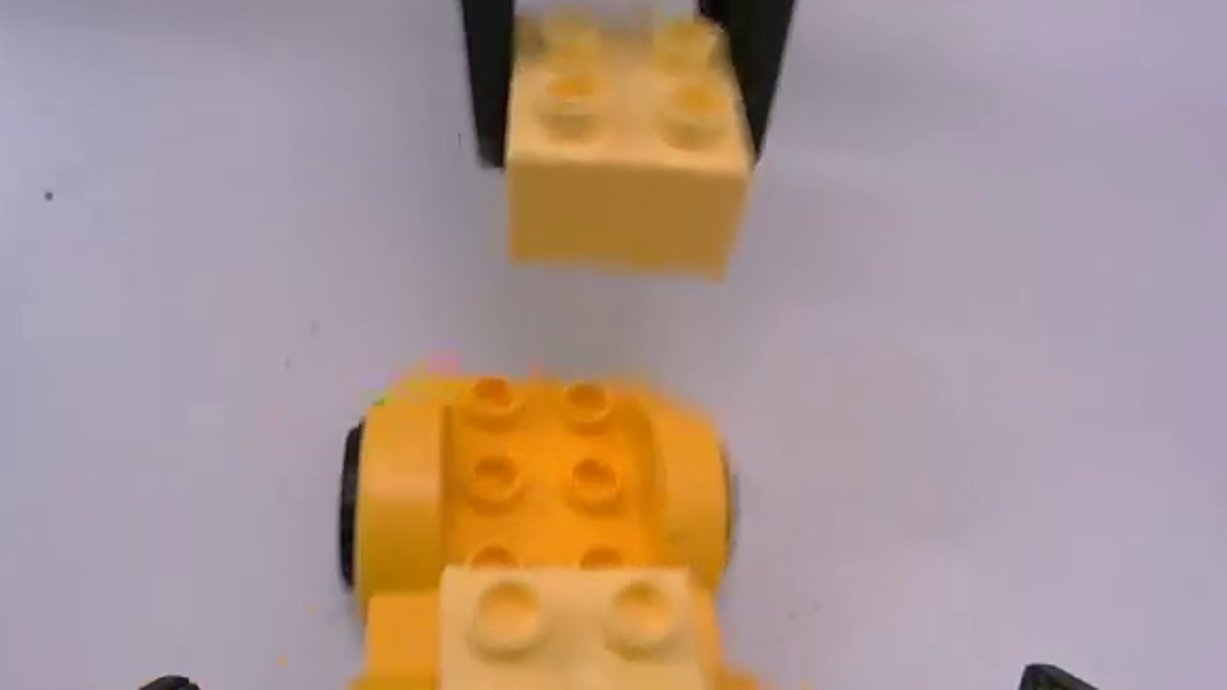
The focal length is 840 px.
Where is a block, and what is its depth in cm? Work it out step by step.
Location: (627, 128)
Edge pixels: (507, 133), (753, 151)
Size in pixels = √((753 - 507)² + (151 - 133)²) = 247 px
True size ≈ 3.3 cm
Distance = focal length × true size / size in pixels = 840 × 3.3 / 247 = 11.2 cm
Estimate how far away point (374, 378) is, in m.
0.17
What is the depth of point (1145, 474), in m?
0.20
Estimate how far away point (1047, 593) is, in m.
0.17
